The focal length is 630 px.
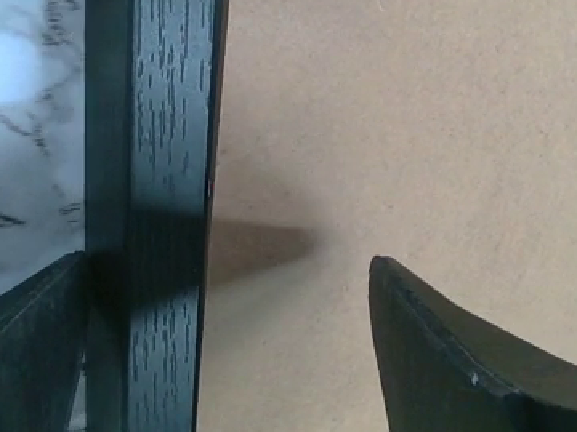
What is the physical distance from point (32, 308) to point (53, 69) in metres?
0.055

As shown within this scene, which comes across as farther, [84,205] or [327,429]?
[327,429]

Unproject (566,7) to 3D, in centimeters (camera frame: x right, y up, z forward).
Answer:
(9.3, 7.0, 21.0)

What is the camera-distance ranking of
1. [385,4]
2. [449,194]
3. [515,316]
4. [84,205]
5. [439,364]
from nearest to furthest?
[439,364], [84,205], [385,4], [449,194], [515,316]

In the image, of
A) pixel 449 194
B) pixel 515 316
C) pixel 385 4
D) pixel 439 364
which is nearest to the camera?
pixel 439 364

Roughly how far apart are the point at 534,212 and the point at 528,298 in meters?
0.038

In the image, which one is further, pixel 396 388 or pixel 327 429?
pixel 327 429

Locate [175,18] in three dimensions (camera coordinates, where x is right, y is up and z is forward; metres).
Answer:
(-0.022, 0.038, 0.118)

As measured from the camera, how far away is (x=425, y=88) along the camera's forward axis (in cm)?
18.6

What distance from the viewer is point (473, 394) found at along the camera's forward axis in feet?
0.257

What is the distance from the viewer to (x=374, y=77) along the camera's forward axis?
0.174 metres

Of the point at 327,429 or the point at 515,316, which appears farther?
the point at 515,316

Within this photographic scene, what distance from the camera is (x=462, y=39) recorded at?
188mm

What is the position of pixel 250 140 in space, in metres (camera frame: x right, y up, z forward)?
(-0.010, 0.019, 0.158)

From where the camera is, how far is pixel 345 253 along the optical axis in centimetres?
18.9

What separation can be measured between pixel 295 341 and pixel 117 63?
0.337 ft

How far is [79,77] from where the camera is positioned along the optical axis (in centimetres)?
13.7

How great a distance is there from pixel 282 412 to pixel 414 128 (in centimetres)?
9.5

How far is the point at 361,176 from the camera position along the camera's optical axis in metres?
0.183

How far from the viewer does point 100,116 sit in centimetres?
13.1

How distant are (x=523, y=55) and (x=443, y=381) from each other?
148 mm

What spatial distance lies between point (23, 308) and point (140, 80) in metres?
0.047

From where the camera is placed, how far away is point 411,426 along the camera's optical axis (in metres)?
0.111
